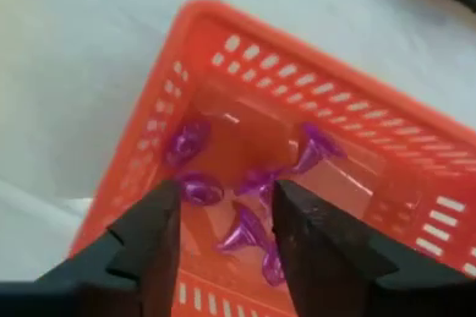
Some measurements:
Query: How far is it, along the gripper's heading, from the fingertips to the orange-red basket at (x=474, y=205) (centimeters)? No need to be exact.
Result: 5
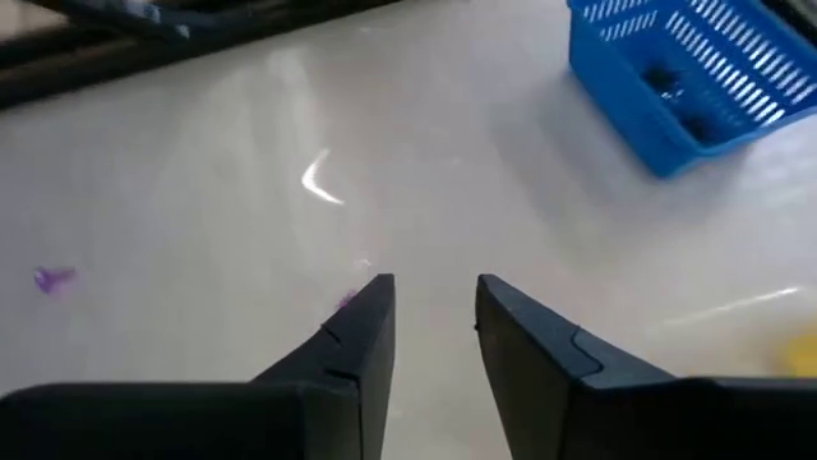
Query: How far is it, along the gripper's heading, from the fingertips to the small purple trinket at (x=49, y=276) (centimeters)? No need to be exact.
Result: 17
